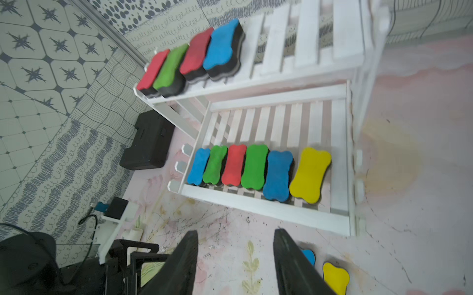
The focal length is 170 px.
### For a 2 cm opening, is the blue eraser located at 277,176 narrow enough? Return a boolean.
false

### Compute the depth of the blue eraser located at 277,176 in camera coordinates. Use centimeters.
24.2 cm

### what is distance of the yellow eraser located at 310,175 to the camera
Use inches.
8.8 in

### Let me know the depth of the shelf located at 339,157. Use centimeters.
23.4 cm

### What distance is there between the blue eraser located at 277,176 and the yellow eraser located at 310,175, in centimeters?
4.3 cm

